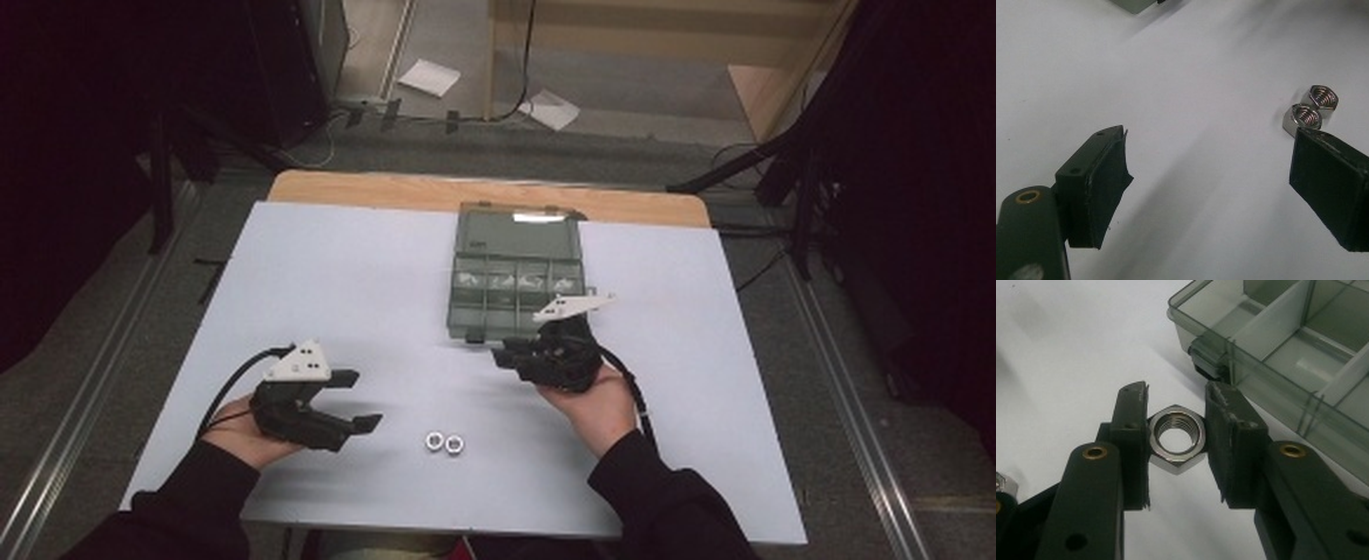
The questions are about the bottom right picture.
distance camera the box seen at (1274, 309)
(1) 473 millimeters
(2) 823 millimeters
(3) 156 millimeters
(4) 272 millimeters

(3) 156 millimeters

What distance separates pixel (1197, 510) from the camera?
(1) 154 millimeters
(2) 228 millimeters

(1) 154 millimeters

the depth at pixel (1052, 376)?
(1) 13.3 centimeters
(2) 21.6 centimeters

(2) 21.6 centimeters

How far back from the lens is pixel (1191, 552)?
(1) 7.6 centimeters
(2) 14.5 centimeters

(2) 14.5 centimeters

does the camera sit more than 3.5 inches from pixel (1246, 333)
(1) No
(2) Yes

(2) Yes

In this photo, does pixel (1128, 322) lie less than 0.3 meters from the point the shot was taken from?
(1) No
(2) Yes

(2) Yes

